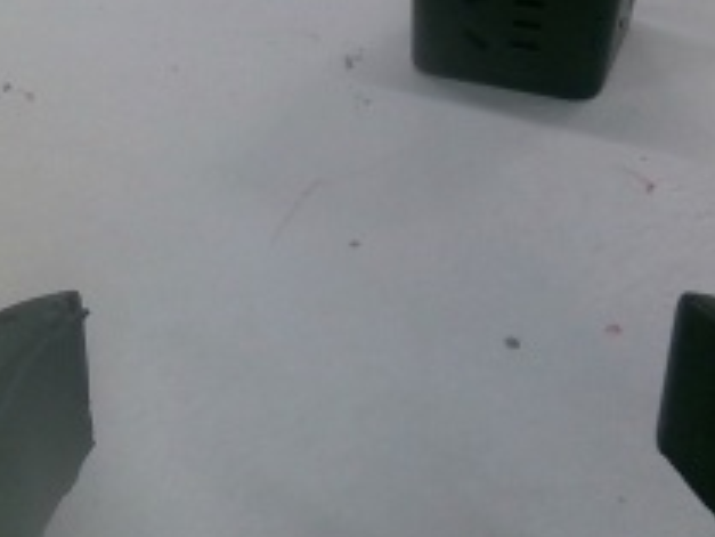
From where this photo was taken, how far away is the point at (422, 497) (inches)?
5.3 inches
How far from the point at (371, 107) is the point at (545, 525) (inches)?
5.4 inches
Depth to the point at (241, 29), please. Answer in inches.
10.5 inches
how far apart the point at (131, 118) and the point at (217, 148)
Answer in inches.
1.4 inches
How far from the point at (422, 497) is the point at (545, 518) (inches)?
0.8 inches
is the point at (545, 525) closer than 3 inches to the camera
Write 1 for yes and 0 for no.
0
